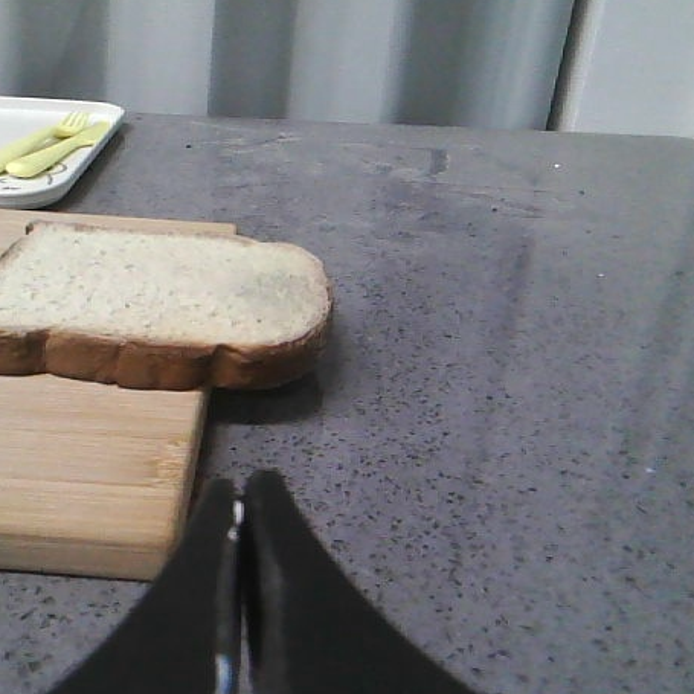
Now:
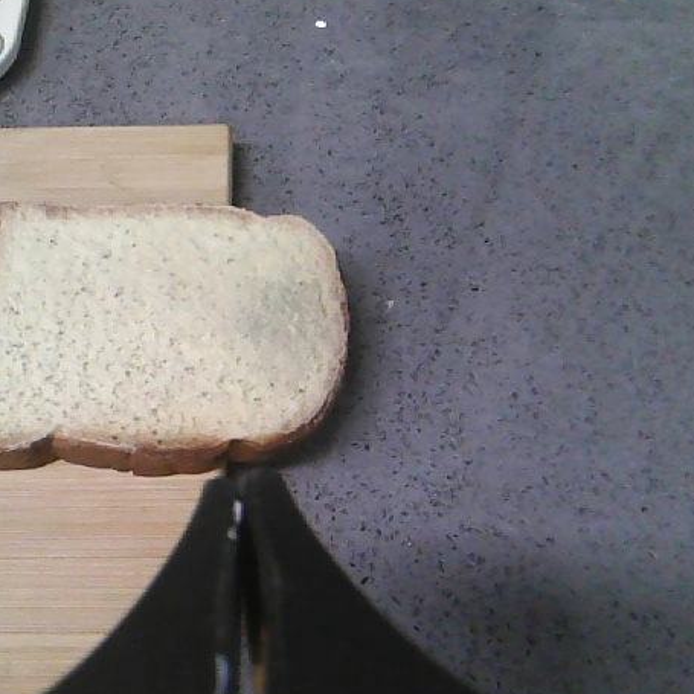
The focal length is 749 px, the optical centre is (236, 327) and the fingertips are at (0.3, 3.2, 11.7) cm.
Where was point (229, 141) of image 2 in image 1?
[235, 230]
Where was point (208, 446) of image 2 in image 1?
[195, 346]
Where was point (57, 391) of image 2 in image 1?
[59, 309]
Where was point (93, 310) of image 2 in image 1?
[103, 273]
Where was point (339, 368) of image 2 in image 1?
[322, 317]
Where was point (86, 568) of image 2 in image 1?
[52, 438]
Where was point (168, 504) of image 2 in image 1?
[147, 405]
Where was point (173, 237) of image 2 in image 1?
[181, 246]
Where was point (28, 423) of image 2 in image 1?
[27, 322]
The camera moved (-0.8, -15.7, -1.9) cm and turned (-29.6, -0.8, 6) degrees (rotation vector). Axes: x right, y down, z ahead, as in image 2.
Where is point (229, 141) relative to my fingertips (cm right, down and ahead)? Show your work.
In image 1: (235, 230)
Lens distortion: small
Corrected for the turn = (235, 230) rotated by (29.6, 0.8, -6) degrees = (210, -236)
Shift in y = -236 - 141 = -377 px
Pixels from centre = -236 - 327 = -563 px
Depth = (focal length × move down - pixels from centre × move ahead) / shift = (749 × (-15.7) - (-563) × (-1.9)) / (-377) = (-11759.3 - 1069.7) / (-377) = -12829 / (-377) = 34.0 cm
Right of the camera = (x - centre x) × depth / focal length = (229 - 236) × 34.0 / 749 = -0.3 cm
Down from the camera = (y - centre y) × depth / focal length = (141 - 327) × 34.0 / 749 = -8.4 cm
Offset = (right, down, depth) - fingertips = (-0.3, -8.4, 34.0) - (0.3, 3.2, 11.7) = (-0.6, -11.6, 22.3) cm
Between the fingers? no
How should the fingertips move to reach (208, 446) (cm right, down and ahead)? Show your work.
In image 1: (195, 346)
Lens distortion: small
Corrected for the turn = (195, 346) rotated by (29.6, 0.8, -6) degrees = (181, -68)
Shift in y = -68 - 446 = -514 px
Pixels from centre = -68 - 327 = -395 px
Depth = (focal length × move down - pixels from centre × move ahead) / shift = (749 × (-15.7) - (-395) × (-1.9)) / (-514) = (-11759.3 - 750.5) / (-514) = -12509.8 / (-514) = 24.3 cm
Right of the camera = (x - centre x) × depth / focal length = (208 - 236) × 24.3 / 749 = -0.9 cm
Down from the camera = (y - centre y) × depth / focal length = (446 - 327) × 24.3 / 749 = 3.9 cm
Offset = (right, down, depth) - fingertips = (-0.9, 3.9, 24.3) - (0.3, 3.2, 11.7) = (-1.2, 0.7, 12.6) cm
Between the fingers? no
